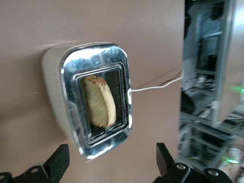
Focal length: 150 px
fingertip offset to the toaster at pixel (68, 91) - 8.3 cm to the left, 4.9 cm up, 10.1 cm forward
